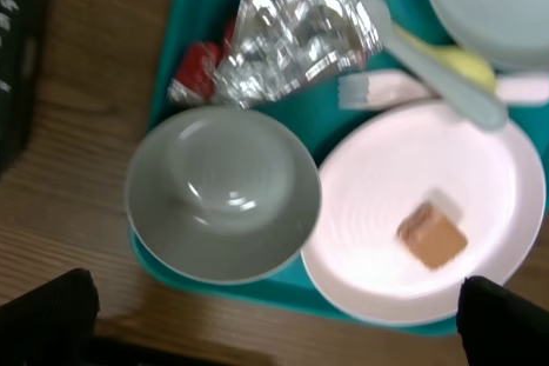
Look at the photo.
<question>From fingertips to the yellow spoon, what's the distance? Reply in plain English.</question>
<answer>The gap between the jaw tips and the yellow spoon is about 21.3 centimeters.</answer>
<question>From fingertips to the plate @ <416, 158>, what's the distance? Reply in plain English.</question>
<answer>The gap between the jaw tips and the plate @ <416, 158> is about 21.6 centimeters.</answer>
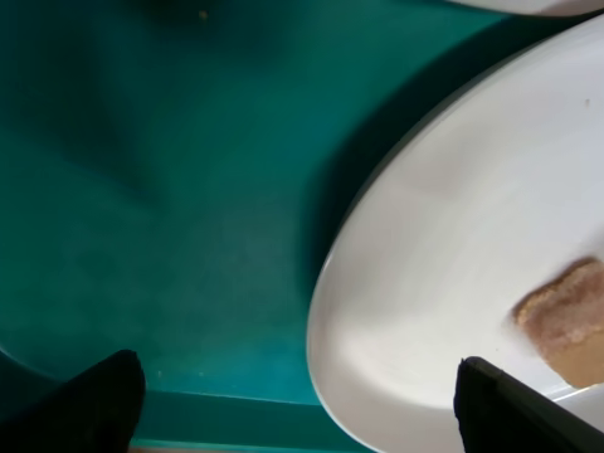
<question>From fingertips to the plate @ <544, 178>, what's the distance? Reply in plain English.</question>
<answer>The gap between the jaw tips and the plate @ <544, 178> is about 9.4 centimeters.</answer>
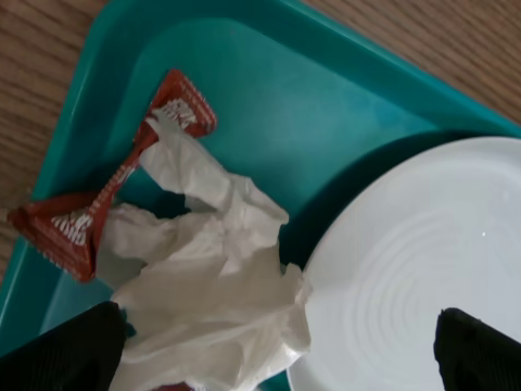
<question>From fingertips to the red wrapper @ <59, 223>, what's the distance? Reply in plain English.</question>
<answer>The gap between the jaw tips and the red wrapper @ <59, 223> is about 8.7 centimeters.</answer>
